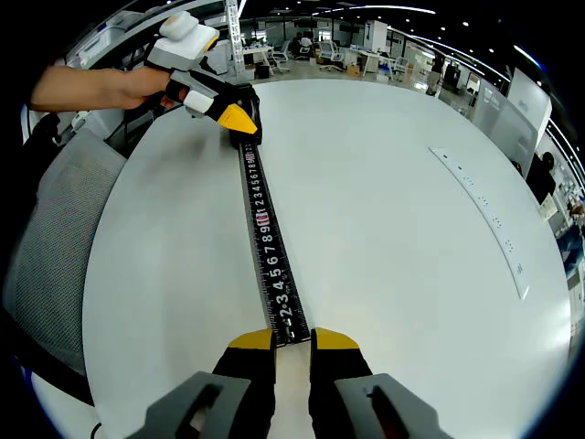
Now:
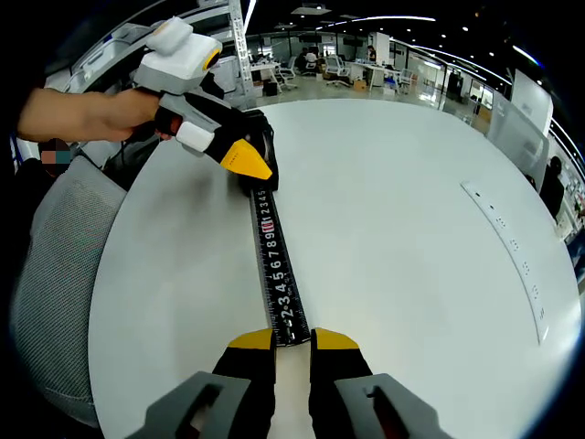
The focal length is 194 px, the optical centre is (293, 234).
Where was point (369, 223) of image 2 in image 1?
[337, 167]
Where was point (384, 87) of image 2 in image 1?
[378, 73]
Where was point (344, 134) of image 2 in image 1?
[324, 107]
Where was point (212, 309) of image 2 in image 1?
[202, 228]
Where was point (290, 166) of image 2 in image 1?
[274, 129]
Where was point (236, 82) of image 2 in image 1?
[228, 65]
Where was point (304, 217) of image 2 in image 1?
[283, 162]
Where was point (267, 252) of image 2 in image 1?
[250, 181]
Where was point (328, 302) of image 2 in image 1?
[298, 218]
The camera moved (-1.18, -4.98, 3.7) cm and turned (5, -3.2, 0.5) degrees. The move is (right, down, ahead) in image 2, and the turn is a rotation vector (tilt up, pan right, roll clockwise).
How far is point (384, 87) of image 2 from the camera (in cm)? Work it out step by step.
Same point in image 1: (378, 73)
Lens distortion: too large to triangulate
Estimated depth ≈ 307.5 cm
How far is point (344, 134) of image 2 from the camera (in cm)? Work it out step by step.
Same point in image 1: (324, 107)
Lens distortion: too large to triangulate
Estimated depth ≈ 30.8 cm
